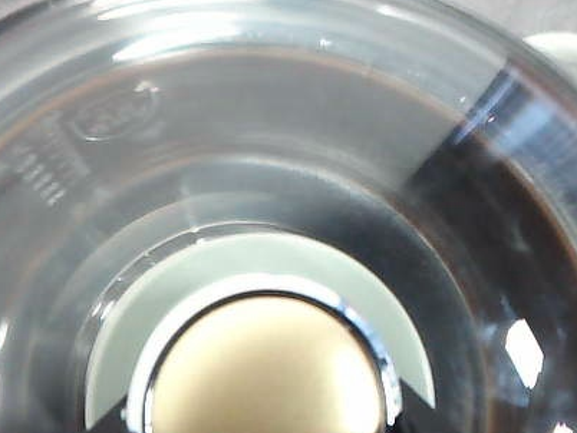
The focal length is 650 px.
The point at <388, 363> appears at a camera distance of eleven centimetres.
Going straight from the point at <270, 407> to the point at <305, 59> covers twelve centimetres.
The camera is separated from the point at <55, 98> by eighteen centimetres.
